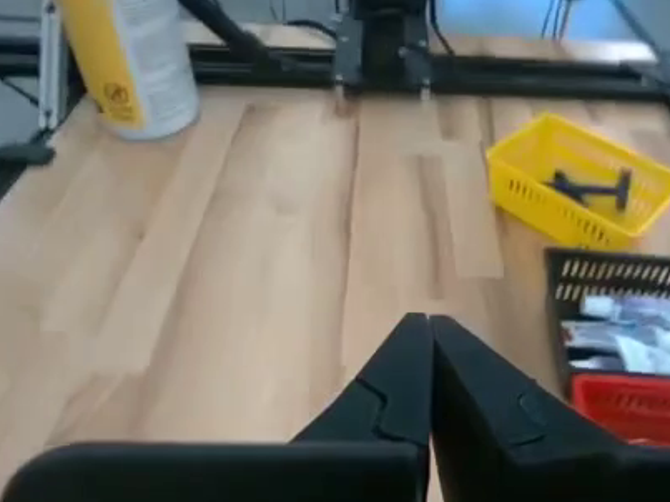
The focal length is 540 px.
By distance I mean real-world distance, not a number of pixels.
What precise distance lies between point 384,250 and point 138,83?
11.83 inches

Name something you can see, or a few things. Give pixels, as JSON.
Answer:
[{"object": "dark razor", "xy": [584, 191]}]

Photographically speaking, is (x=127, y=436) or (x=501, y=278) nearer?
(x=127, y=436)

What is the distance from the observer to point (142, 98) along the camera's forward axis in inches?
22.29

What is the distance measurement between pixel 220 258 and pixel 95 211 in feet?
0.453

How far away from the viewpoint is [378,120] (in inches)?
24.58

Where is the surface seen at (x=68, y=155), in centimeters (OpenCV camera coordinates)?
(-27.2, -9.9, 58.2)

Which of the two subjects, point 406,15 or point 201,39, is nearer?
point 406,15

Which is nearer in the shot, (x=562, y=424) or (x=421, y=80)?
(x=562, y=424)

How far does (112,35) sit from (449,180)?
0.349 metres

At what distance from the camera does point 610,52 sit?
2.376 ft

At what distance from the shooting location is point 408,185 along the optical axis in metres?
0.540

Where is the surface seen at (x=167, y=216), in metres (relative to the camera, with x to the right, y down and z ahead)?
(-0.152, -0.032, 0.513)

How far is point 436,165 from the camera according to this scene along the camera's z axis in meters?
0.564

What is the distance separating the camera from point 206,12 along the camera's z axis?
0.632 meters

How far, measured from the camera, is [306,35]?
75.8 centimetres

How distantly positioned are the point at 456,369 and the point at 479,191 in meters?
0.477

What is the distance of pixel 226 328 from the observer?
16.62 inches
